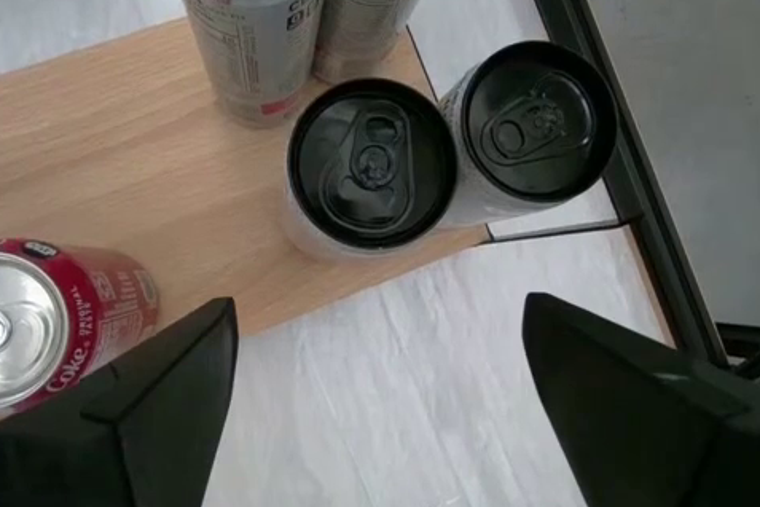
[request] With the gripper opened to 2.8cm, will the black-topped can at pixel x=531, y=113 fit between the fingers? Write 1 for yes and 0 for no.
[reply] 0
